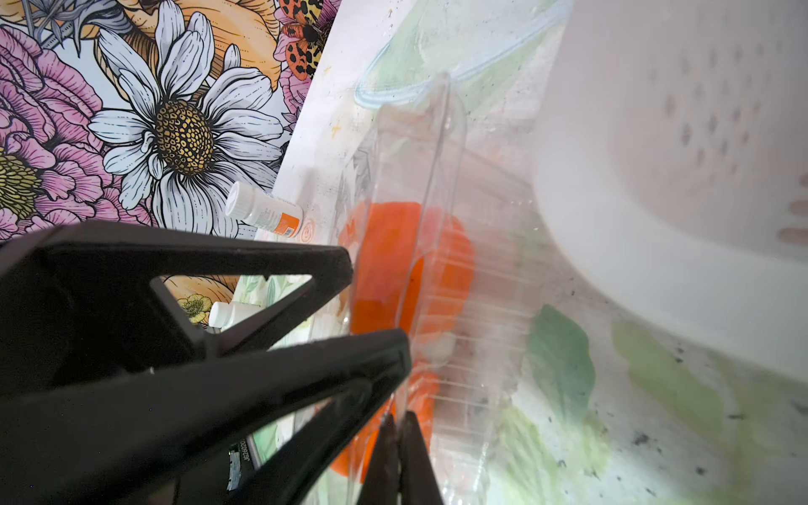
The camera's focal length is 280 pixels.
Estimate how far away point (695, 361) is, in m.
0.110
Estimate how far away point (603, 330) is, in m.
0.131
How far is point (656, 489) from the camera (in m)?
0.110
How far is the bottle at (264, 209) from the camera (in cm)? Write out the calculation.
Actual size ≈ 3.8 cm
Edge pixels: (258, 226), (270, 195)
Size in the image = sqrt((270 - 258)^2 + (226 - 195)^2) = 33 px
Distance = focal length * actual size / size in the image = 280 * 3.8 / 33 = 32.2 cm
